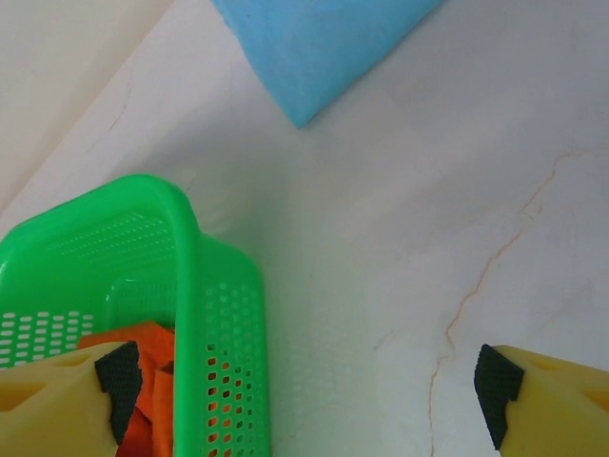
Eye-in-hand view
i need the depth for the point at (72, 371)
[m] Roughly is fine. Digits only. 0.07
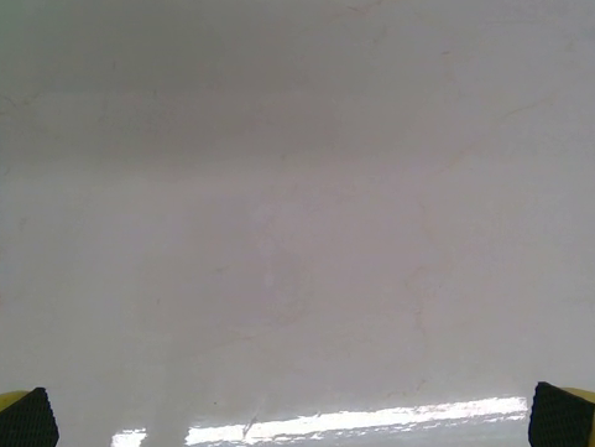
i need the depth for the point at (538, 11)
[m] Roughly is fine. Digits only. 0.26
